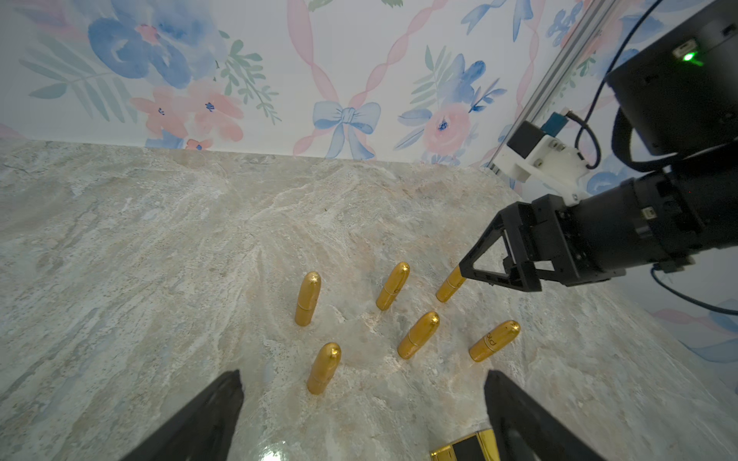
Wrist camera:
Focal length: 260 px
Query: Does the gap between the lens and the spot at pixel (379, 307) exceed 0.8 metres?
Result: no
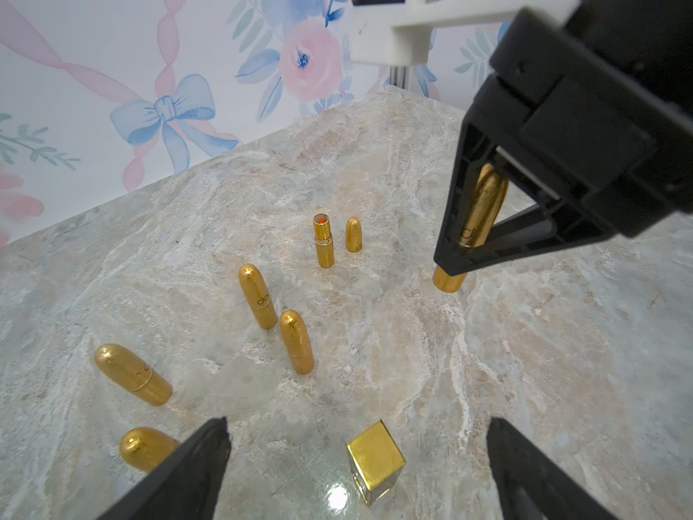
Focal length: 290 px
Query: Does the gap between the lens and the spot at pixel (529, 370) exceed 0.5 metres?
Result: no
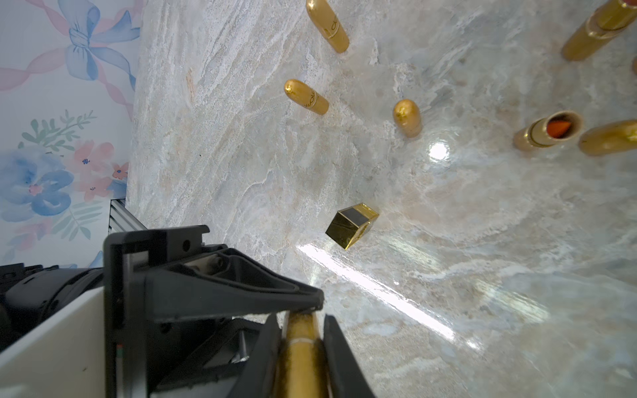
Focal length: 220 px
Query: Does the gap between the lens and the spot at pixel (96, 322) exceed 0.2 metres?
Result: no
